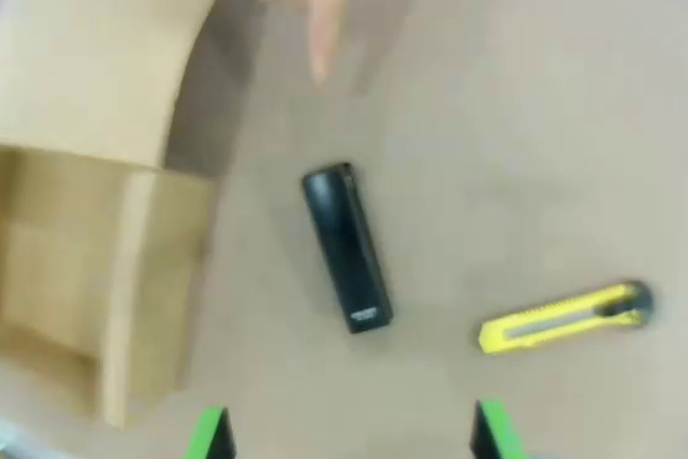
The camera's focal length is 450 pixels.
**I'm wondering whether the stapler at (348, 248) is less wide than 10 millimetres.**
no

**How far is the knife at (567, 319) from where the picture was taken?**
310 millimetres, roughly.

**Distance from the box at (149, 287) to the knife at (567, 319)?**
Close to 300 millimetres.

